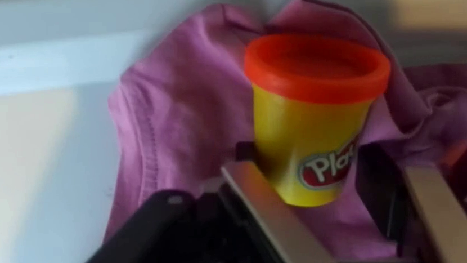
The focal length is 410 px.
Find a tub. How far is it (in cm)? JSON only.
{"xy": [303, 130], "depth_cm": 13.4}
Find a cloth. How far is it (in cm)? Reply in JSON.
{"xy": [193, 90], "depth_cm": 17.5}
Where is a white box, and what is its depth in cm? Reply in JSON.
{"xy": [13, 39], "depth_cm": 17.2}
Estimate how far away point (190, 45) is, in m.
0.173
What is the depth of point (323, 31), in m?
0.167
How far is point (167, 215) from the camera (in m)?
0.105
